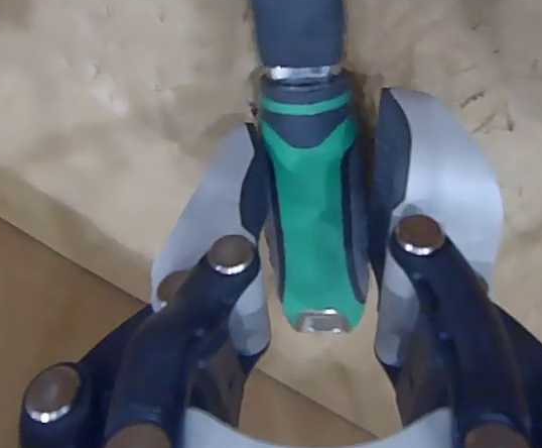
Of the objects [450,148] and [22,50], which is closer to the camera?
[450,148]

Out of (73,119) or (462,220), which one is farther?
(73,119)

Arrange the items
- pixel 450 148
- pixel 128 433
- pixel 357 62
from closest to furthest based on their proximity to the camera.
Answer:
pixel 128 433 → pixel 450 148 → pixel 357 62

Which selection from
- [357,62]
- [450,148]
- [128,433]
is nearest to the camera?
[128,433]

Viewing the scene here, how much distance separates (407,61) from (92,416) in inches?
4.21

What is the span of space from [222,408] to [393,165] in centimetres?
5.3

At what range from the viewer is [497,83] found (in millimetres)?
131

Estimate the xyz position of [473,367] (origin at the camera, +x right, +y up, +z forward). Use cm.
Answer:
(2.8, -2.1, 7.2)

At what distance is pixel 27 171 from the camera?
18.7 centimetres

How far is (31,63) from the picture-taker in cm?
15.7

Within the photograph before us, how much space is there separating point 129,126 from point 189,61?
0.110ft

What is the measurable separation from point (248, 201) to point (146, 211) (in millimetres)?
90

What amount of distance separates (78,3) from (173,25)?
28 mm

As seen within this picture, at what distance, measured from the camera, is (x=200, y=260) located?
3.67 inches

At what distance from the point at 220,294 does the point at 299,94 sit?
0.179 ft

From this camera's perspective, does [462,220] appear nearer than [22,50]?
Yes

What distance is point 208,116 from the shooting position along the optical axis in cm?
15.9

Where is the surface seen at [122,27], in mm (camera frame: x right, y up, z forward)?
(-45, 56, 143)

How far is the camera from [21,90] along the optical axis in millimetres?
164

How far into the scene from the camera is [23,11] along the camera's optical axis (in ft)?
0.476

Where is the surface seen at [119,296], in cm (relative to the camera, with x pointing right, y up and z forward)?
(-6.2, -3.0, 22.5)

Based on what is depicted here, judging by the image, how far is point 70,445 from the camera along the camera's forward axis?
8.0cm

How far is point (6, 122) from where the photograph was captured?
0.174 metres
